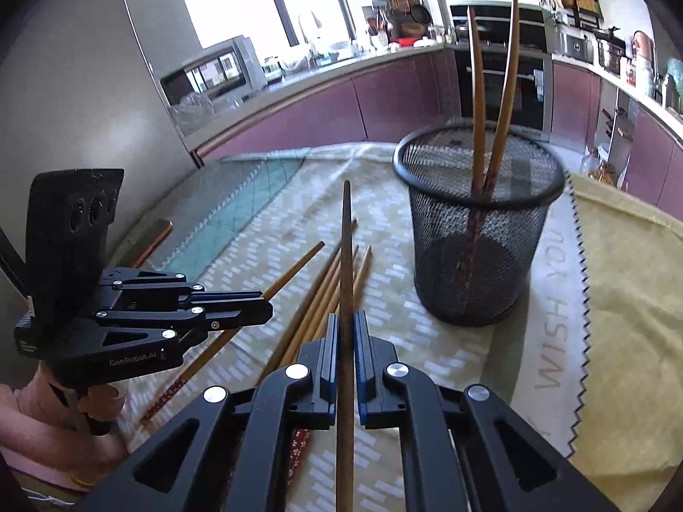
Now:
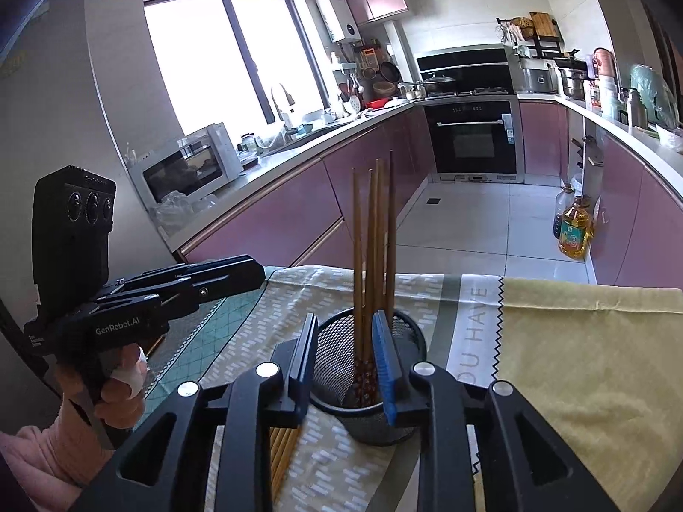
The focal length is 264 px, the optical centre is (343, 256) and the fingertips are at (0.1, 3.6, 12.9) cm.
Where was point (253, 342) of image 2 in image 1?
[285, 215]
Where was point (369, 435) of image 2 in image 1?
[459, 307]
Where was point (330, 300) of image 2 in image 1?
[383, 171]
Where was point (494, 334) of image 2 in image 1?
[571, 216]
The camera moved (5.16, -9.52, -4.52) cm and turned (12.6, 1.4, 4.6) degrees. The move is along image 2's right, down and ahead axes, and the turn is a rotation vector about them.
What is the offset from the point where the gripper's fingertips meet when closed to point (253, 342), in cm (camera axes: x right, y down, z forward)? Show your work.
Match in image 1: (285, 215)
Lens distortion: too large to triangulate
Depth by eye: about 33.1 cm
Right of the camera: about -12.3 cm
Down from the camera: about 11.8 cm
From the fingertips = (right, down, depth) - fingertips = (-12.3, 11.8, 33.1) - (0.1, 3.6, 12.9) = (-12.4, 8.2, 20.2) cm
Between the fingers? no
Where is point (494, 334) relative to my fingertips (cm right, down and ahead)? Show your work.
Match in image 1: (571, 216)
Lens distortion: too large to triangulate
Depth by eye: about 23.0 cm
Right of the camera: about 15.5 cm
Down from the camera: about 8.0 cm
From the fingertips = (right, down, depth) - fingertips = (15.5, 8.0, 23.0) - (0.1, 3.6, 12.9) = (15.4, 4.4, 10.1) cm
Between the fingers? no
